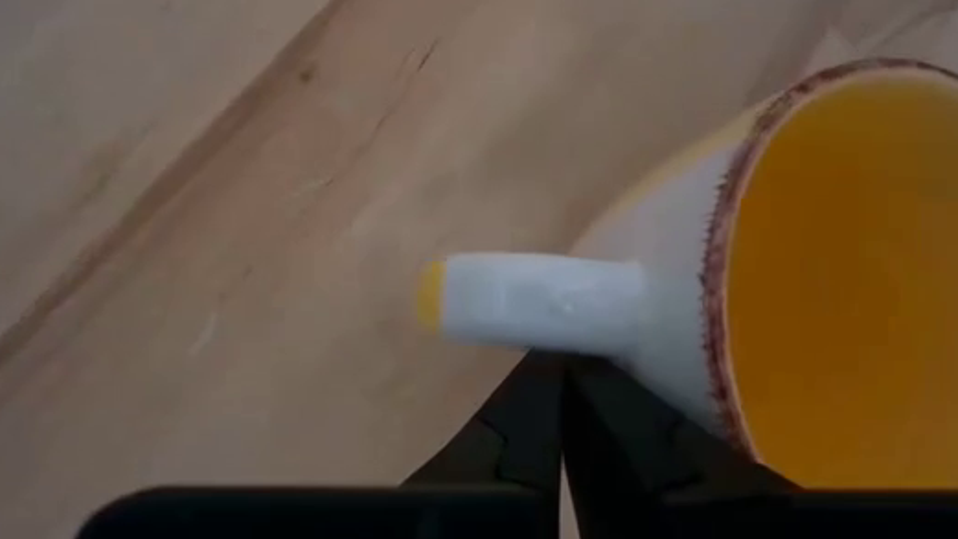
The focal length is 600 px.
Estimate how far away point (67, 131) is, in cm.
14.8
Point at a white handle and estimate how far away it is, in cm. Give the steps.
Pixel: (528, 300)
Edge pixels: (526, 346), (536, 254)
Size in pixels = √((536 - 526)² + (346 - 254)²) = 93 px
Real size ≈ 1.5 cm
Depth = focal length × real size / size in pixels = 600 × 1.5 / 93 = 9.7 cm
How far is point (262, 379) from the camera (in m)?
0.155
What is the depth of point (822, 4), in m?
0.234
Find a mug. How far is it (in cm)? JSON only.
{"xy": [830, 282], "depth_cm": 12.6}
